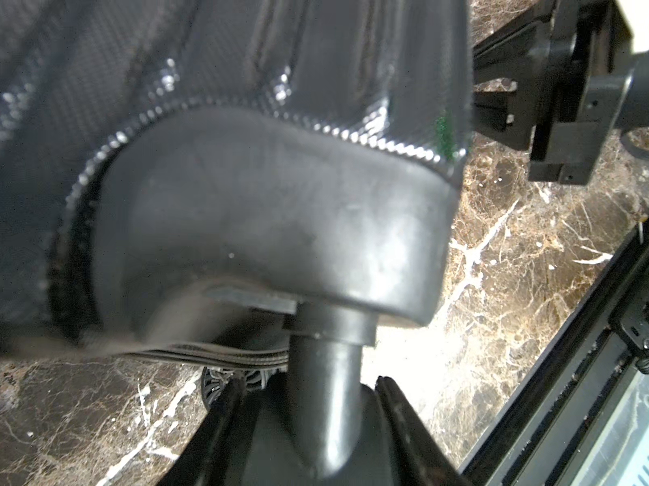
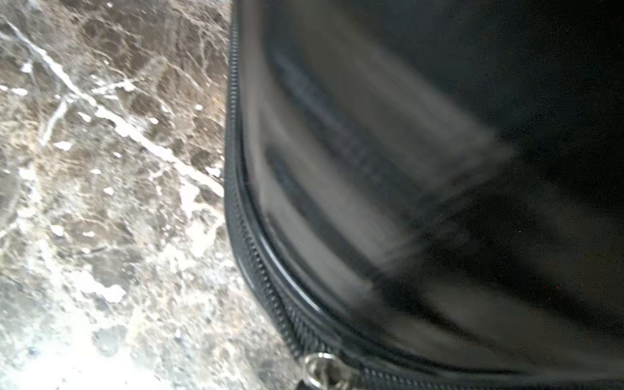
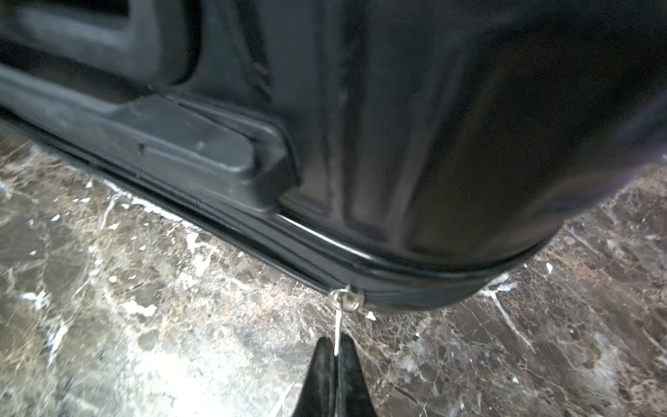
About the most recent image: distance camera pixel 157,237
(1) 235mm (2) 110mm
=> (1)
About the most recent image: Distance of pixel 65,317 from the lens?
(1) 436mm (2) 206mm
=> (2)
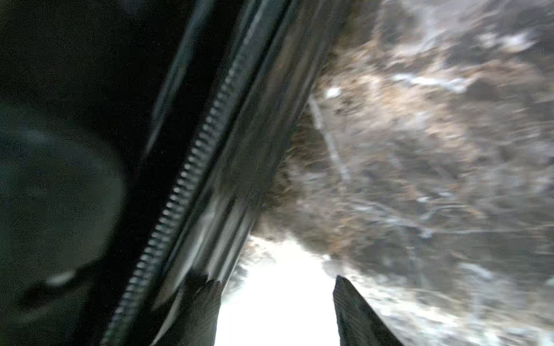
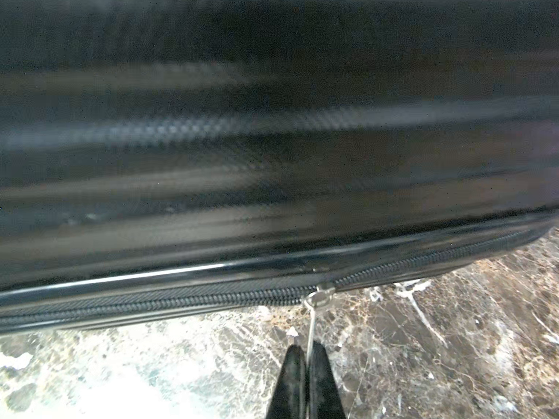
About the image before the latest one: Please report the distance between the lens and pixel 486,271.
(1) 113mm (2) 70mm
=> (1)
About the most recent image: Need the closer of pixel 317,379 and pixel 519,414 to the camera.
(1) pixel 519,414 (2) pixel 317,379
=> (2)
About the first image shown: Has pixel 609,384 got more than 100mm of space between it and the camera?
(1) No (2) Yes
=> (2)
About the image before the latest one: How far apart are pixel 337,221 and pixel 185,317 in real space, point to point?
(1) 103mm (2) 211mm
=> (1)
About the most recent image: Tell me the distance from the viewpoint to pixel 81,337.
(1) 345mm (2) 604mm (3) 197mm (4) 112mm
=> (3)
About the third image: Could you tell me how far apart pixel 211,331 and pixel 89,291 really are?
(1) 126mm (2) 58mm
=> (1)
